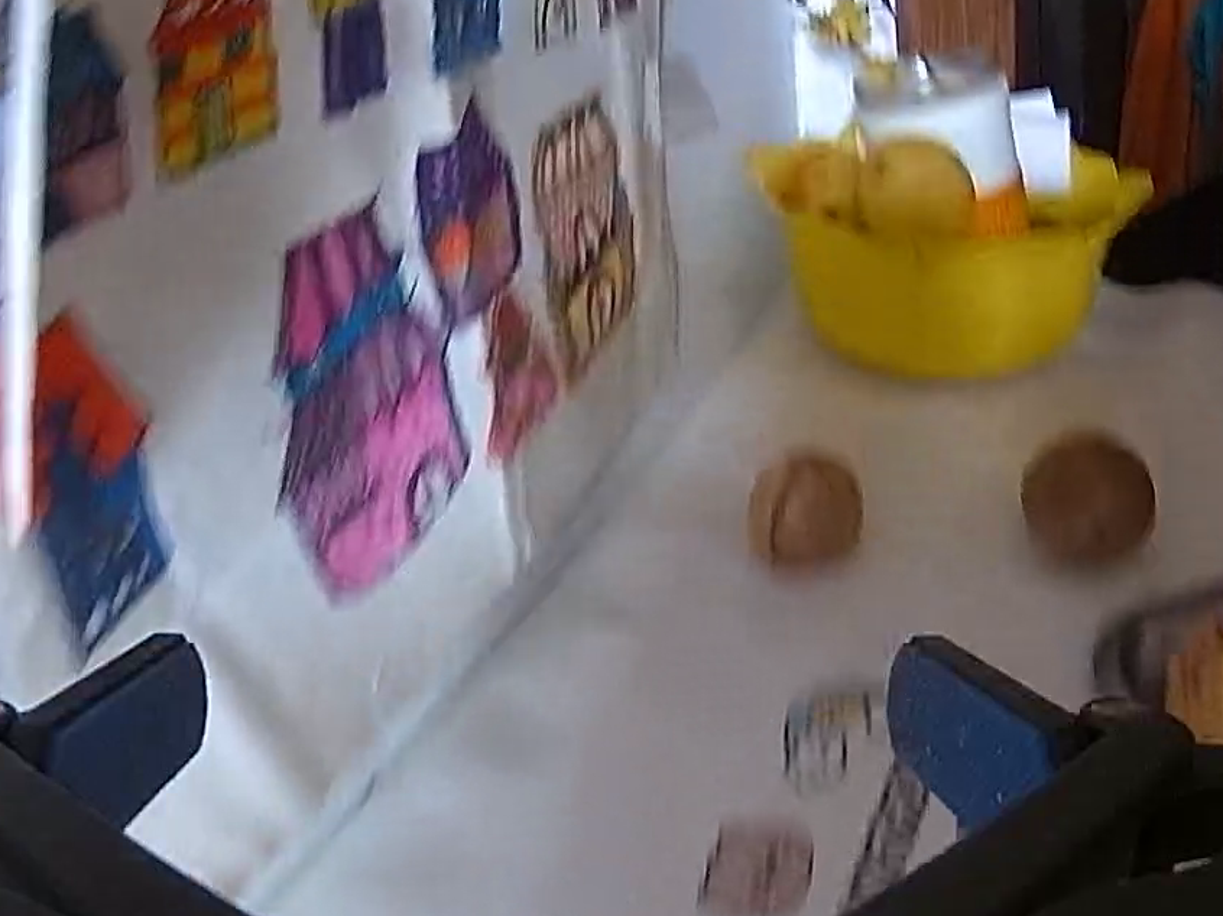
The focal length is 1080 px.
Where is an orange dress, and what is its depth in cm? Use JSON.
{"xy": [1206, 51], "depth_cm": 94.4}
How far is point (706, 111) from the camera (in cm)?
52.6
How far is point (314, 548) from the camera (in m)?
0.298
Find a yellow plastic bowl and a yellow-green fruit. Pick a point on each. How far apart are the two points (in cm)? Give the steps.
Yellow plastic bowl: pixel (950, 305), depth ~ 48.6 cm
Yellow-green fruit: pixel (917, 188), depth ~ 45.2 cm
Gap in the image plane ~ 5.7 cm
Depth gap = 48.6 - 45.2 = 3.4 cm
Straight-line distance = sqrt(gap in the image plane**2 + depth gap**2) = sqrt(5.7**2 + 3.4**2) = 6.6 cm
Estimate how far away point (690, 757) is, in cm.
34.1
